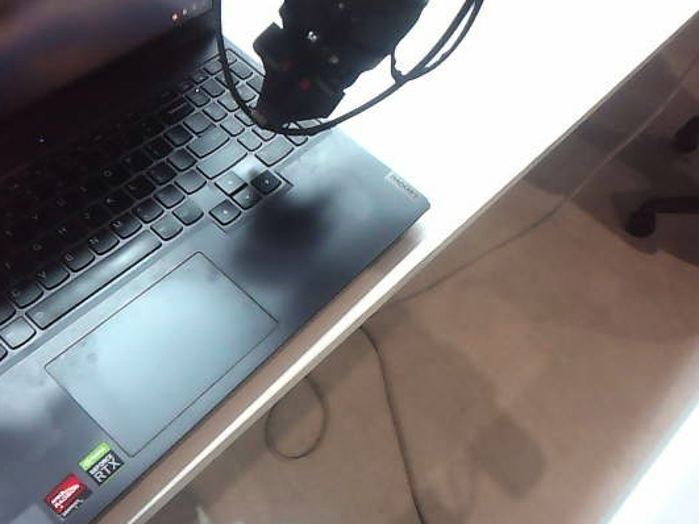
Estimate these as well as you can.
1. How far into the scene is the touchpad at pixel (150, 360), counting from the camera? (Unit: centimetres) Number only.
36.1
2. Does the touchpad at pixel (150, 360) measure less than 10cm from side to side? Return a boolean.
true
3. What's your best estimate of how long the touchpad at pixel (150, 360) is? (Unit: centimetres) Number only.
12.0
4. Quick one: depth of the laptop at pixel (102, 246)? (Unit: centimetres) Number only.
39.0
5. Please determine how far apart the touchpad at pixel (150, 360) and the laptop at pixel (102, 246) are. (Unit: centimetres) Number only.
8.7
